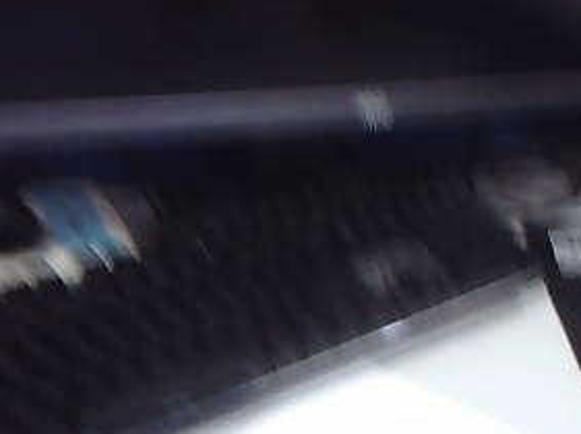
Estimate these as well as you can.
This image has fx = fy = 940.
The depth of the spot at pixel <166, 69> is 0.559 m.
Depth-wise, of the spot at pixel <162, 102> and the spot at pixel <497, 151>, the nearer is the spot at pixel <162, 102>.
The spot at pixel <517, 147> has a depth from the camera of 0.844 m.
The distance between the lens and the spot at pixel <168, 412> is 0.521 m.
